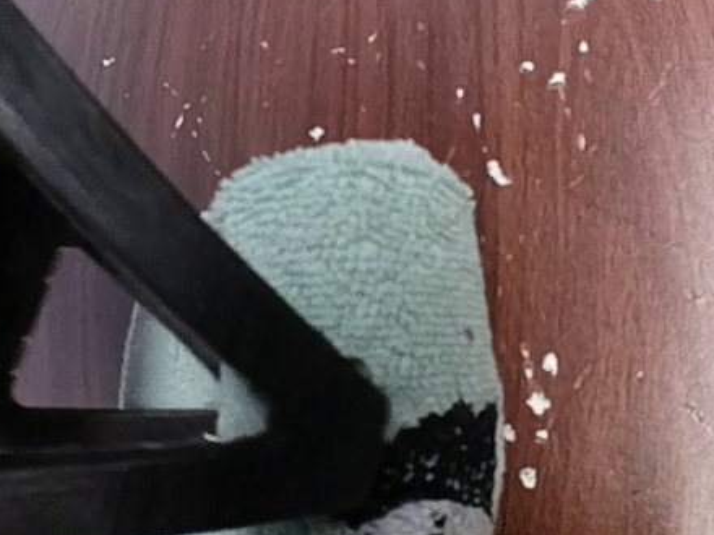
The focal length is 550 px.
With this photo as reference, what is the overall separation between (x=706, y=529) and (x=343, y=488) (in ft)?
0.24

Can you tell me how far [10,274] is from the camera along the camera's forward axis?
8.2 centimetres

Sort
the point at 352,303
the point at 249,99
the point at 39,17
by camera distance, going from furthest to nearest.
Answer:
the point at 39,17 → the point at 249,99 → the point at 352,303

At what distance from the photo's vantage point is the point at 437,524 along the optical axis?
0.07 m

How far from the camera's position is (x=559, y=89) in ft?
0.35

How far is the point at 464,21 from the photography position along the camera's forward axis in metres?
0.12

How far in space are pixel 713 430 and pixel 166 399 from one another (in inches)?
4.97

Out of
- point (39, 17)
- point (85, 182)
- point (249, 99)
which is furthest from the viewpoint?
point (39, 17)

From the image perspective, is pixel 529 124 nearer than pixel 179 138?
Yes

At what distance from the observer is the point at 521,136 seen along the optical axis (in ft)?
0.35

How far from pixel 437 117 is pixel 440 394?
0.224ft

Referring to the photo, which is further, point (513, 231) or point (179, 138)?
point (179, 138)

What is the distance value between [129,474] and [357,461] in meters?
0.03

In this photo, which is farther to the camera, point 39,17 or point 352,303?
point 39,17

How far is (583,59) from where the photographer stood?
0.10 metres

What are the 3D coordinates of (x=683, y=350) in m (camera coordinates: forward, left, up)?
(0.088, -0.061, -0.015)

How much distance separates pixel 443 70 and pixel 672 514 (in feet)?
0.34

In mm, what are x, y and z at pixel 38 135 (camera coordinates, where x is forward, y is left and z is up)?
(46, 31, 13)

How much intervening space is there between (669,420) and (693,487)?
14 millimetres

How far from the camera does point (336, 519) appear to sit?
0.214 feet

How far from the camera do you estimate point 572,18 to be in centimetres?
10.6

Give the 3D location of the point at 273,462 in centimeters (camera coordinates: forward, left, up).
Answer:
(5.9, 1.0, -2.2)

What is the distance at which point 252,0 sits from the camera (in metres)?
0.15
